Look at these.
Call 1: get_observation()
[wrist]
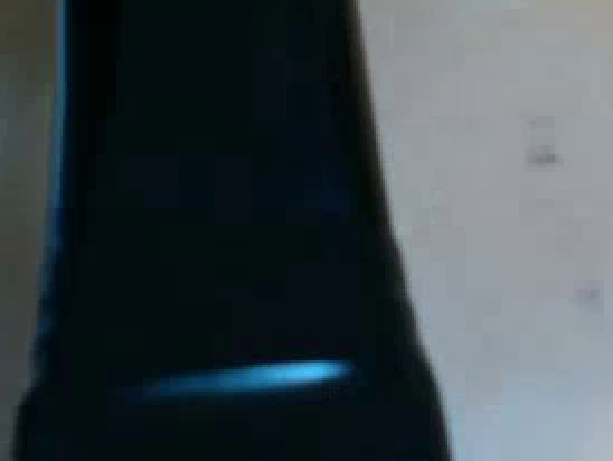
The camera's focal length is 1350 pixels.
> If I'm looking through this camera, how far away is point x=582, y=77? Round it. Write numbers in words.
twenty-six centimetres
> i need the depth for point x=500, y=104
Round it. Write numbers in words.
twenty-five centimetres
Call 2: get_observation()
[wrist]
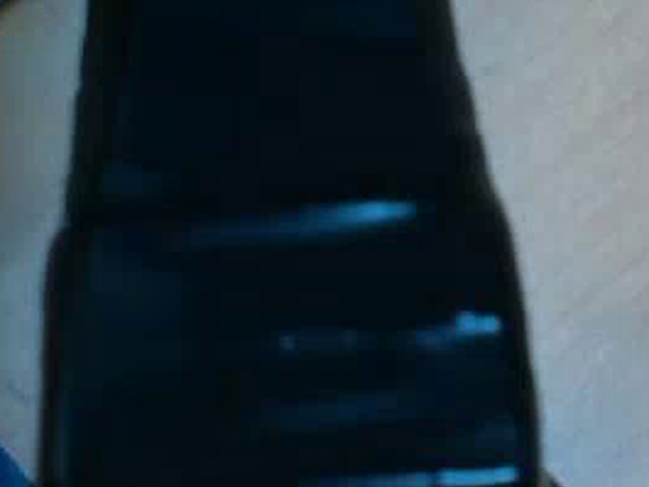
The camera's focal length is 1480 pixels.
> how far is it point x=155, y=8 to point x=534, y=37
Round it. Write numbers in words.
twenty centimetres
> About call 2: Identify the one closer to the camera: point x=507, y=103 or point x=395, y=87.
point x=395, y=87
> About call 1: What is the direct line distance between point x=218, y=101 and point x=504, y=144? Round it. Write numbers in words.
seventeen centimetres
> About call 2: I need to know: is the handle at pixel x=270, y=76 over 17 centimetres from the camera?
no
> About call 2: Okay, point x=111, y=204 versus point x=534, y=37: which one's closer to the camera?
point x=111, y=204
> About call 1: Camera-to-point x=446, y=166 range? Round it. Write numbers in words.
twenty-five centimetres
